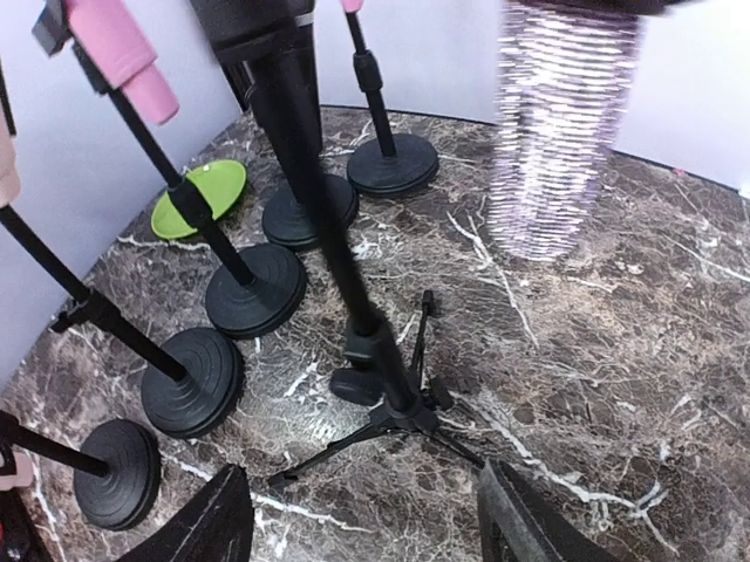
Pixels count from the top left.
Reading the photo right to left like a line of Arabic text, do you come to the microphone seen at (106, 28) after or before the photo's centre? after
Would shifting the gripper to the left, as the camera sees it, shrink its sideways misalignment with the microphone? yes
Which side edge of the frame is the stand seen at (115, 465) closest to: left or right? left
